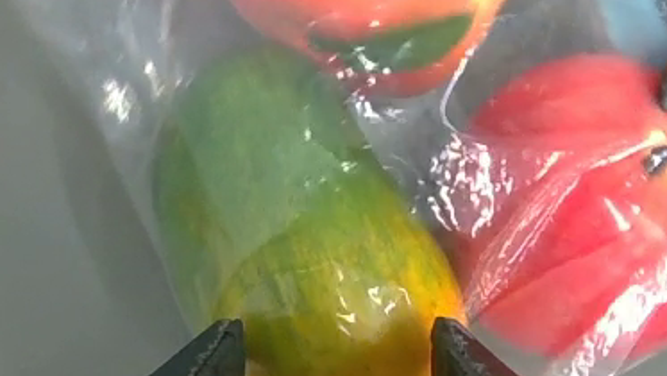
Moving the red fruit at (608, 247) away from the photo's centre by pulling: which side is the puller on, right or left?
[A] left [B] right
[B]
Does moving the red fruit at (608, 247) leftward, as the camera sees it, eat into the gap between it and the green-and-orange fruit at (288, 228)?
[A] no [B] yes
[B]
